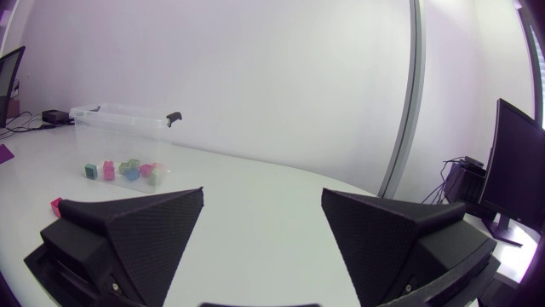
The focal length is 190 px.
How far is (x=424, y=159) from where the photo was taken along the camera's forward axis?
92.4 cm

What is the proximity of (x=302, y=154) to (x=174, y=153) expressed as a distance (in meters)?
0.531

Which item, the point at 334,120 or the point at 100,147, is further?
the point at 334,120

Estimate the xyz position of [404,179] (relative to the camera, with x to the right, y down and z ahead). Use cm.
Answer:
(86.0, 22.0, 94.9)

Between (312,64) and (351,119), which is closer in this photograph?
(312,64)

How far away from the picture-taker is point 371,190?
2.960 ft

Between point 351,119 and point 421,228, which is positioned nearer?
point 421,228

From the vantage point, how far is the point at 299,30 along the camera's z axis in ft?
2.304

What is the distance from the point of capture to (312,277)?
25.7 centimetres

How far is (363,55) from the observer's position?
2.404 ft

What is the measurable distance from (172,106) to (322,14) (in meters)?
0.769

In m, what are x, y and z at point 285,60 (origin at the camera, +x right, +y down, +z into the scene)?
(0.085, -0.336, 0.734)

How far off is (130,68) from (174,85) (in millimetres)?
267

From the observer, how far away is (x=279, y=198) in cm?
52.6

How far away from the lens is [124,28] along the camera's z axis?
2.111 feet

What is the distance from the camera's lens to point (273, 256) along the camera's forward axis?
301 mm

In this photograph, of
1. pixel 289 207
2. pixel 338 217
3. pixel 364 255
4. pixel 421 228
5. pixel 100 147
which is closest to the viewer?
pixel 421 228

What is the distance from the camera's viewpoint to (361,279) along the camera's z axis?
64 mm

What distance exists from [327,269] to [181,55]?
86.7 centimetres

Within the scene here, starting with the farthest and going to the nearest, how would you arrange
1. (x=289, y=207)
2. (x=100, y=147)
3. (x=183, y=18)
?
(x=183, y=18)
(x=289, y=207)
(x=100, y=147)

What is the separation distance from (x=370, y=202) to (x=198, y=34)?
33.41 inches

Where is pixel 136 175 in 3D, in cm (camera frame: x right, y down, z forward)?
(-29.7, 7.3, 37.5)

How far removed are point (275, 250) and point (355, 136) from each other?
0.684m
